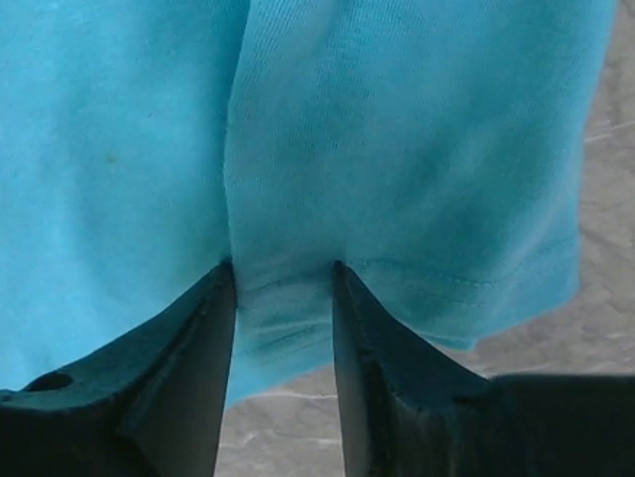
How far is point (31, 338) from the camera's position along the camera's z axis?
0.156 m

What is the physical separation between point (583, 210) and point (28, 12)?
0.444ft

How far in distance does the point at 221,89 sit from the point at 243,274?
0.050m

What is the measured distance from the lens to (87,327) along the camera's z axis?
0.155 meters

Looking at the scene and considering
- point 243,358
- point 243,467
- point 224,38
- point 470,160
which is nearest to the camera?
point 224,38

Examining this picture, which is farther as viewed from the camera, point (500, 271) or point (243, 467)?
point (243, 467)

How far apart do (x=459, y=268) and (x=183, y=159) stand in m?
0.075

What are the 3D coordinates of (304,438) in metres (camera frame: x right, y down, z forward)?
(-0.005, 0.074, 0.216)

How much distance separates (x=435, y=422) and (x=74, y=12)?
9.4 cm

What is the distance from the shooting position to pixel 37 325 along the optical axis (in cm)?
15.3

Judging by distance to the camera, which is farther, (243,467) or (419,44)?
(243,467)

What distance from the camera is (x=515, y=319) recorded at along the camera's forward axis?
0.170 meters

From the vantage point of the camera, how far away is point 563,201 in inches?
5.47

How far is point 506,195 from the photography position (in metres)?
0.133

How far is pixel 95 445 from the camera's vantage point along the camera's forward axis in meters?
0.053

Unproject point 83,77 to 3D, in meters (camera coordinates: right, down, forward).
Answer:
(-0.046, -0.031, 0.109)

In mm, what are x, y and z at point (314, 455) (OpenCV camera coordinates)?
(-1, 84, 226)

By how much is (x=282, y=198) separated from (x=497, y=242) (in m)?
0.054

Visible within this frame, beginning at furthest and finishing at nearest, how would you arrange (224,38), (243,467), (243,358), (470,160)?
(243,467) → (243,358) → (470,160) → (224,38)

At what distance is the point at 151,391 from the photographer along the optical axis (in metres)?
0.072

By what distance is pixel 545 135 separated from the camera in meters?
0.122

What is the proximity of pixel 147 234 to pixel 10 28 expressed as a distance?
0.054 metres

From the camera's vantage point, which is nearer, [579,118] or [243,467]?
[579,118]
